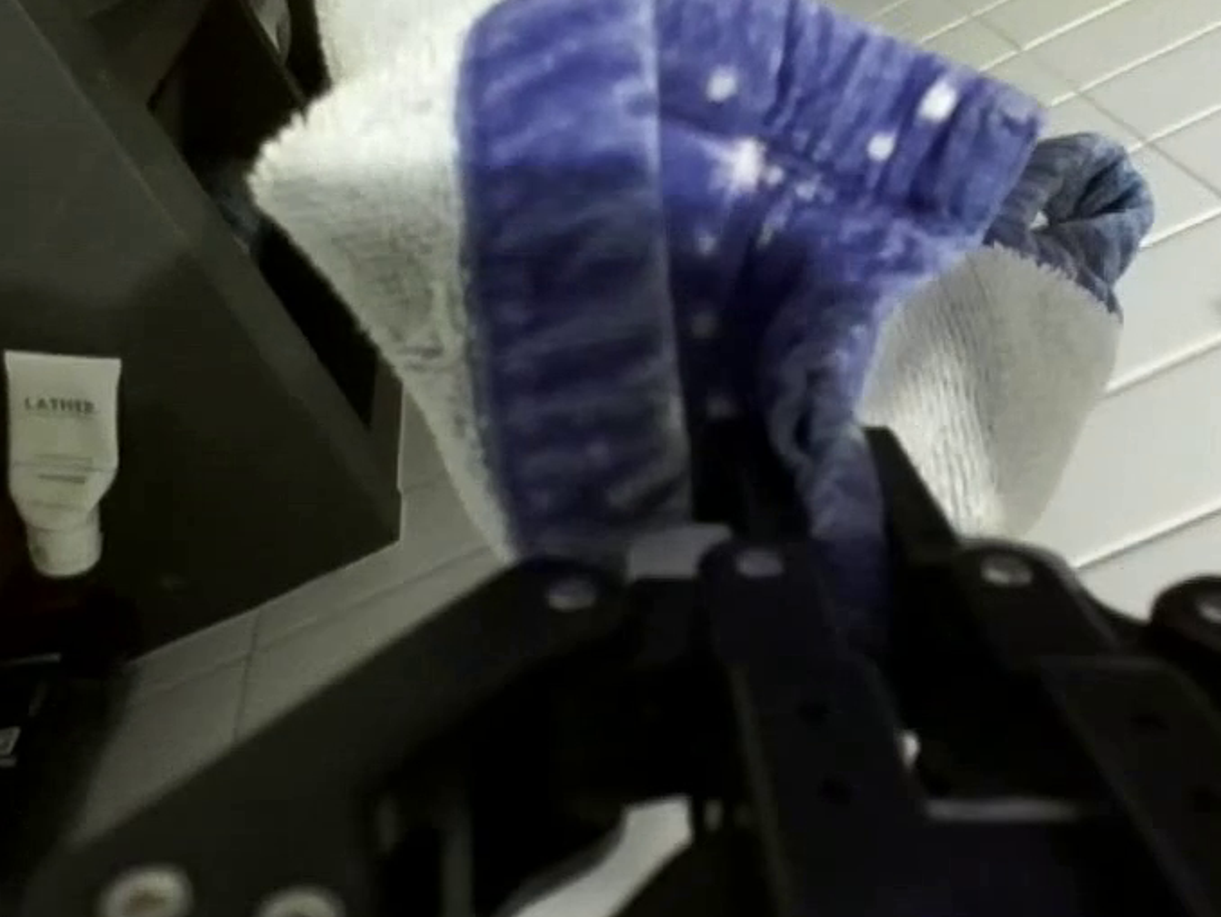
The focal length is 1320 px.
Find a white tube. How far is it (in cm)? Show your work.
Position in the image: (60, 384)
Edges: (62, 355), (62, 575)
Span in the image = 575 - 355 = 220 px
Real span: about 9.7 cm
Distance = focal length * real span / span in the image = 1320 * 9.7 / 220 = 58.2 cm
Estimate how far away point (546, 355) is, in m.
0.142
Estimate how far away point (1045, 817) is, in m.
0.097
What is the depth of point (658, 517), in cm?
14.6
